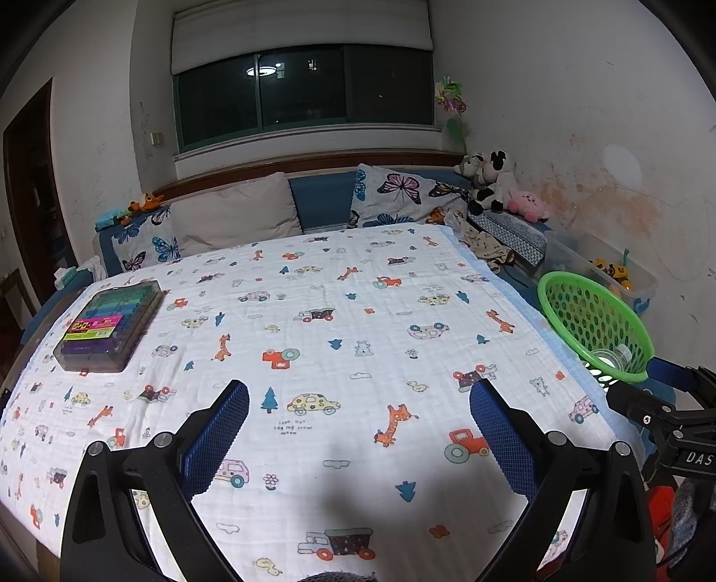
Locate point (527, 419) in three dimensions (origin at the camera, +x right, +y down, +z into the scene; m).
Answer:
(0.057, 0.038, 0.074)

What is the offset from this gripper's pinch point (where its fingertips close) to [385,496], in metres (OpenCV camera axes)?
(0.023, 0.117, 0.048)

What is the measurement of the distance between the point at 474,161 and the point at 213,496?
1.652 metres

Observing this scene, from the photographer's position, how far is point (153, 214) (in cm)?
107.3

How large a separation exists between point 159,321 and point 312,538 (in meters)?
0.417

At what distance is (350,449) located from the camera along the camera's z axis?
0.713 feet

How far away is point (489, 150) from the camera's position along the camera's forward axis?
134.1cm

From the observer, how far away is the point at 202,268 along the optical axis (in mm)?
532

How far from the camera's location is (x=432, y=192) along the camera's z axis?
4.082 feet

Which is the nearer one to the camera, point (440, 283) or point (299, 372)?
point (299, 372)

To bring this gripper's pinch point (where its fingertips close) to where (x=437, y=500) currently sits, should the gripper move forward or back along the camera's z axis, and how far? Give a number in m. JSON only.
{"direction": "forward", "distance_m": 0.041}

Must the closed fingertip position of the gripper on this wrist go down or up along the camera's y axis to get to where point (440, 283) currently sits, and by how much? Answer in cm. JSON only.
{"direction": "up", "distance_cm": 7.0}

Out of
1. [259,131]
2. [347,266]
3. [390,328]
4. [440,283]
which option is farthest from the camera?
[259,131]

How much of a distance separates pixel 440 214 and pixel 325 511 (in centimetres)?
131.1

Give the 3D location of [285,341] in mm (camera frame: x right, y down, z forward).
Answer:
(-90, 47, 337)

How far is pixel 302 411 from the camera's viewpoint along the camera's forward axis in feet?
0.828

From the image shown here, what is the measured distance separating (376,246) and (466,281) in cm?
21.4

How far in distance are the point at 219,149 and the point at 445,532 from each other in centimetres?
221.0

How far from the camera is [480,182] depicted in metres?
1.288

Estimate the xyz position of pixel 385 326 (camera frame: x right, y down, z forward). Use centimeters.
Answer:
(3.6, 2.8, 35.4)

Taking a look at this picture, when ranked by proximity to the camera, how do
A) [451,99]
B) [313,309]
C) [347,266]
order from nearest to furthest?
[313,309] → [347,266] → [451,99]

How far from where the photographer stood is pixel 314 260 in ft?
1.709

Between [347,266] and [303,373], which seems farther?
[347,266]

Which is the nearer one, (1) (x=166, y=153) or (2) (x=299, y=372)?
(2) (x=299, y=372)

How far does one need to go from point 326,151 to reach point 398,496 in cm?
199.7

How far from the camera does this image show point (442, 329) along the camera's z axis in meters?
0.343

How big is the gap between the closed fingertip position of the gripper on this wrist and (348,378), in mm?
162
